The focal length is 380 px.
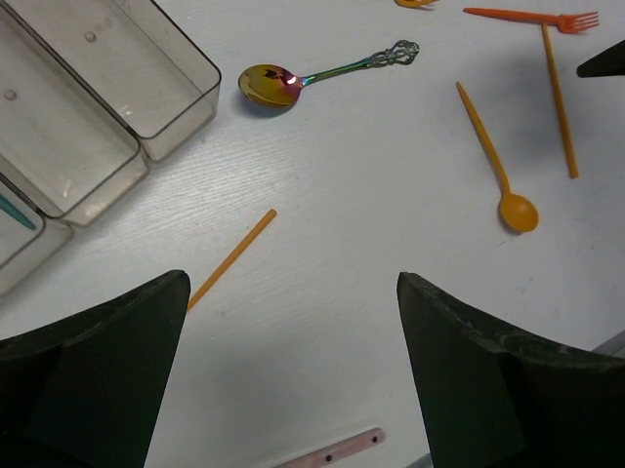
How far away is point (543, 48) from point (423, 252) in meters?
0.297

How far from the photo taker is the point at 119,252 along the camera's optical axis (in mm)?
310

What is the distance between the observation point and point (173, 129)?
11.11 inches

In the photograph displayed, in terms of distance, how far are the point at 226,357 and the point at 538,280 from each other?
343mm

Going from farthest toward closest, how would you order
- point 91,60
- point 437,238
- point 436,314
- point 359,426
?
point 437,238
point 359,426
point 91,60
point 436,314

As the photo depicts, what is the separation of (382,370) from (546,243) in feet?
0.788

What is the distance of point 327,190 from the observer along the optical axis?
362 millimetres

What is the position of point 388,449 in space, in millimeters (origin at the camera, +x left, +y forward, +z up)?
(-78, 358, -200)

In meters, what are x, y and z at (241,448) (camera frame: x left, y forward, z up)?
(0.054, 0.323, -0.180)

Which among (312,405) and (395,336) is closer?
(312,405)

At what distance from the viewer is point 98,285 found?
0.304 m

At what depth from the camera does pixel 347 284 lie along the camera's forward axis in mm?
360

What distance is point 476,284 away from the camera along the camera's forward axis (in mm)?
398

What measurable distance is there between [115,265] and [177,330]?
199mm

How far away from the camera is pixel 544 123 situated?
0.440 meters

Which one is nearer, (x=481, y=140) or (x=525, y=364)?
(x=525, y=364)

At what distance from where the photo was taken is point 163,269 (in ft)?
1.042
